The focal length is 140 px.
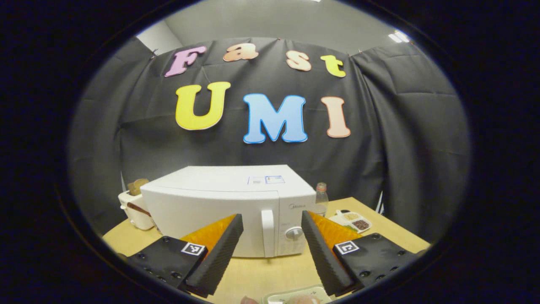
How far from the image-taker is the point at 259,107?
0.710 metres

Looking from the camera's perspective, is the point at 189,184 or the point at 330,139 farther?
the point at 330,139

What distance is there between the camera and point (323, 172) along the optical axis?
2.513 ft

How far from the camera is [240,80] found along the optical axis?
690mm

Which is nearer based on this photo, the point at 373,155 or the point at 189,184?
the point at 189,184

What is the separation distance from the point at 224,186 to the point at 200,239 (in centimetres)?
21.6

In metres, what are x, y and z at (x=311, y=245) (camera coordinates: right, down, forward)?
(0.037, 0.094, 0.090)

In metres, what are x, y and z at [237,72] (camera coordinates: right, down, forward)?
(-0.208, -0.581, 0.686)

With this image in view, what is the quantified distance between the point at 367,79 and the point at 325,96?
531mm

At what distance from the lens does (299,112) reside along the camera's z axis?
2.435 feet

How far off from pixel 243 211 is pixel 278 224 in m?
0.086

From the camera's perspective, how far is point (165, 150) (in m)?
0.615

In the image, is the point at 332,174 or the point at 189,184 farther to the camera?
the point at 332,174

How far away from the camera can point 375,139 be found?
74.7 centimetres

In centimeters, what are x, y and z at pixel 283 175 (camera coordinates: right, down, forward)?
(3.9, 7.4, 39.7)

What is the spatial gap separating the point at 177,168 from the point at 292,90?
0.858m

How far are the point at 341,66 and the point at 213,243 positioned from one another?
1.317 m

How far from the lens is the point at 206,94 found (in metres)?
0.663

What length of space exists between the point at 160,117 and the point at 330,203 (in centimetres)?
112.7

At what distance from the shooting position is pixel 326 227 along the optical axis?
3.94 inches

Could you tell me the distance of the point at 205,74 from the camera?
65.2 centimetres
